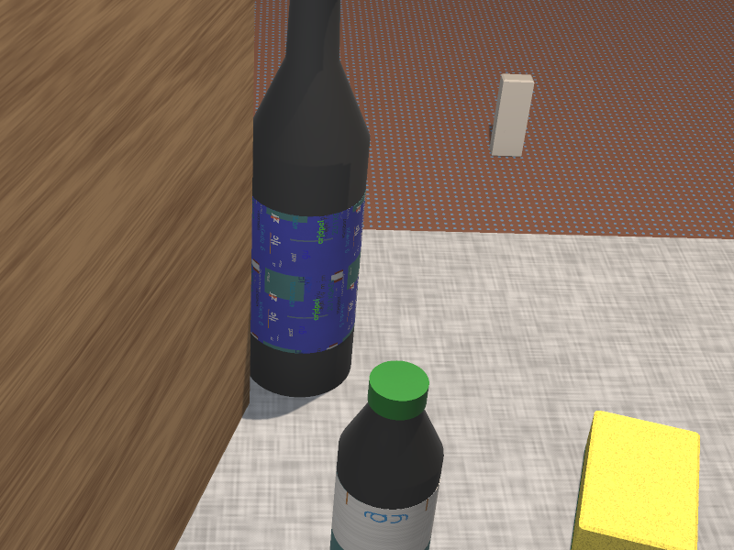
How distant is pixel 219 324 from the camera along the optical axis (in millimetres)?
654

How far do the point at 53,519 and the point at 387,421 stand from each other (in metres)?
0.169

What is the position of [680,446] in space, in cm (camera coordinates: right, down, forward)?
(19.8, 10.9, 70.9)

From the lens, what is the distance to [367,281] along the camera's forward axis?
884 mm

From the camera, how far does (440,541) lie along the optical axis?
679 mm

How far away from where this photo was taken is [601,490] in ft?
2.209

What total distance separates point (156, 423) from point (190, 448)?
7.4cm

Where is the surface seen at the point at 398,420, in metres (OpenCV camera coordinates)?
(0.016, 0.072, 0.553)

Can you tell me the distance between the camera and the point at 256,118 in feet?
2.224

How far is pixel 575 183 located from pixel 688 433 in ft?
7.066

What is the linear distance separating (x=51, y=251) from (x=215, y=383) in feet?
0.872

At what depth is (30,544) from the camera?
45.4cm

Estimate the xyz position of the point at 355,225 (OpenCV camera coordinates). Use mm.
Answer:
(-7, -32, 708)

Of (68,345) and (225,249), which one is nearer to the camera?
(68,345)

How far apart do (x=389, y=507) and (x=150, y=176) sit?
0.209 m

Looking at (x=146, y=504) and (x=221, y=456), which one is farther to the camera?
(x=221, y=456)

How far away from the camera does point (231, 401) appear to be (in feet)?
2.353

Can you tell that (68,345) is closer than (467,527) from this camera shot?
Yes

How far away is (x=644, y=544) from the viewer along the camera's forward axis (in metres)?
0.645

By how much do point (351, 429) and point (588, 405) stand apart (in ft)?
0.876

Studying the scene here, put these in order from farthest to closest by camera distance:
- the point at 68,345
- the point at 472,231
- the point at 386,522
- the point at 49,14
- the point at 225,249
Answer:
the point at 472,231 → the point at 225,249 → the point at 386,522 → the point at 68,345 → the point at 49,14

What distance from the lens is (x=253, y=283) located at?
73.3 centimetres

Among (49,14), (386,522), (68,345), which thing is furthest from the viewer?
(386,522)
